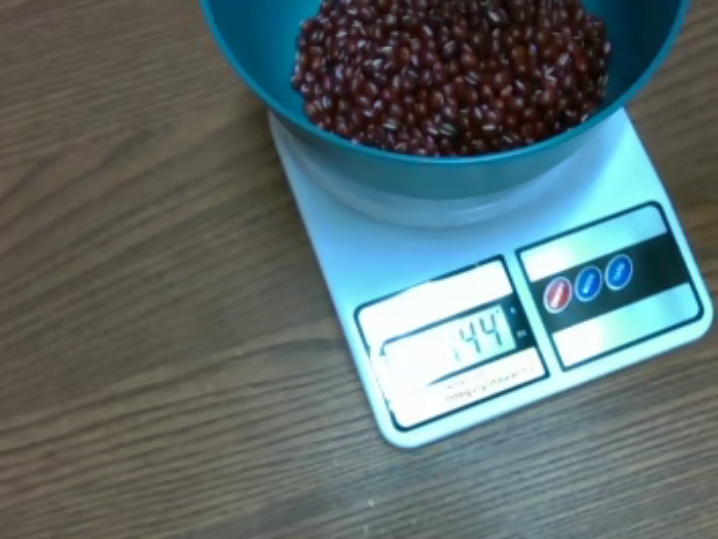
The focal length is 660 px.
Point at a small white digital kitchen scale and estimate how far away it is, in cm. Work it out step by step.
Location: (519, 289)
Edges: (331, 289), (652, 167)
Span in pixels = √((652 − 331)² + (289 − 167)²) = 343 px
Actual span ≈ 15.0 cm
Distance = focal length × actual span ÷ span in pixels = 660 × 15.0 ÷ 343 = 28.9 cm
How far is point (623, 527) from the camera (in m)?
0.28
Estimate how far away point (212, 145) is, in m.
0.32
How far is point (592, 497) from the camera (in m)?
0.28
